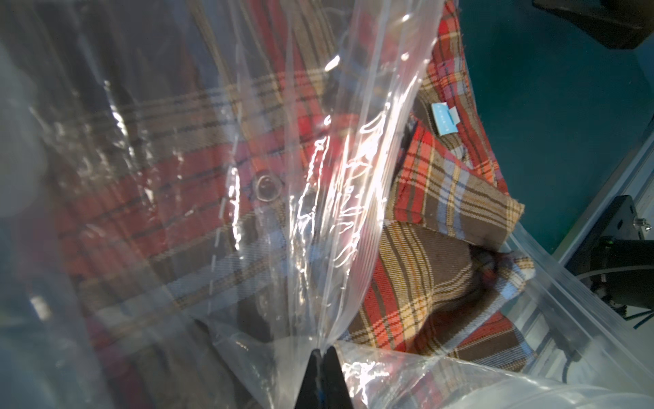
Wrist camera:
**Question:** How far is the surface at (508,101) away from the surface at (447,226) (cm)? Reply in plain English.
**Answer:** The distance of the surface at (508,101) from the surface at (447,226) is about 14.6 centimetres.

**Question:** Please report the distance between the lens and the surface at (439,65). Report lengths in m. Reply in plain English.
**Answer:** The z-distance from the camera to the surface at (439,65) is 0.148 metres.

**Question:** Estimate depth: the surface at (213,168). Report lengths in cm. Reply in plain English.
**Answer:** From the lens, the surface at (213,168) is about 9.1 centimetres away.

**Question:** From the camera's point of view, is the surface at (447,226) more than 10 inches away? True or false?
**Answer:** false

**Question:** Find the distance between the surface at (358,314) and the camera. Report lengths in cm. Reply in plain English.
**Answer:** Relative to the camera, the surface at (358,314) sits at a depth of 12.5 centimetres.

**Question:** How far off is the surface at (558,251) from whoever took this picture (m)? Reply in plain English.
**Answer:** The z-distance from the camera to the surface at (558,251) is 0.228 metres.

